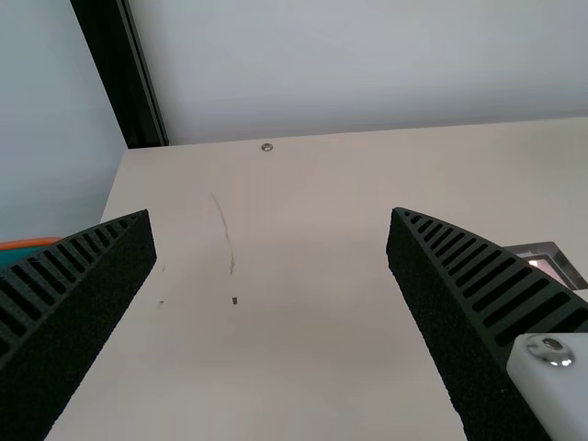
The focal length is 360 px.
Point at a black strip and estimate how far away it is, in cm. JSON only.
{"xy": [107, 23], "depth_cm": 34.4}
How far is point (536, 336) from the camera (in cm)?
6.4
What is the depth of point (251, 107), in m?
0.466
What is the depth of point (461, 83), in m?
0.478
